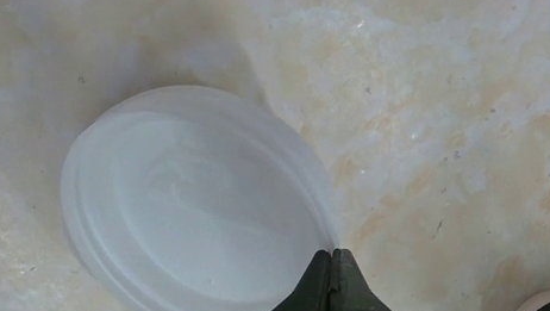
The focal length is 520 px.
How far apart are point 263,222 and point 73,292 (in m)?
0.105

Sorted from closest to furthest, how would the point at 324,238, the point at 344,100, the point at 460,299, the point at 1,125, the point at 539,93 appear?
the point at 324,238 < the point at 1,125 < the point at 344,100 < the point at 539,93 < the point at 460,299

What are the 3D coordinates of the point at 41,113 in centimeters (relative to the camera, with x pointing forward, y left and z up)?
(20.1, 8.5, 1.5)

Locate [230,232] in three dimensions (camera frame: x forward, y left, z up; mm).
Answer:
(172, 14, -26)

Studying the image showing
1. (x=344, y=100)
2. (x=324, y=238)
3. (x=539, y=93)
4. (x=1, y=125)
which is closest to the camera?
(x=324, y=238)

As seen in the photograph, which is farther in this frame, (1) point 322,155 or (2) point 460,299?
(2) point 460,299

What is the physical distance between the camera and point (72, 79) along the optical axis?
20.0cm

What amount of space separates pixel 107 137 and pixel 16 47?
0.056 meters

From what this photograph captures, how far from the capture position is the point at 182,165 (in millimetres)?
166

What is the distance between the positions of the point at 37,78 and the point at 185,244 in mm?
82

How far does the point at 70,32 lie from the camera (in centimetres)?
19.6

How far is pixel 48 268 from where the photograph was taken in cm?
21.7

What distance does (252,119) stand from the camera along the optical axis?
167 millimetres

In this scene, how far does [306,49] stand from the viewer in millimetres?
220

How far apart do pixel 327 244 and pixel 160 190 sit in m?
0.057

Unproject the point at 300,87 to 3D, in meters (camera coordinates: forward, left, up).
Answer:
(0.223, -0.011, 0.029)

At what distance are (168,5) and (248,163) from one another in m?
0.077

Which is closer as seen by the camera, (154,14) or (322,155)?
(154,14)

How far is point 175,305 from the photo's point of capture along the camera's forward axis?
18.2 centimetres

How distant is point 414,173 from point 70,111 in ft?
0.508

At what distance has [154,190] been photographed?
0.563ft

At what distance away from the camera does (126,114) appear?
16.4 centimetres

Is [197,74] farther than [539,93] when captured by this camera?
No
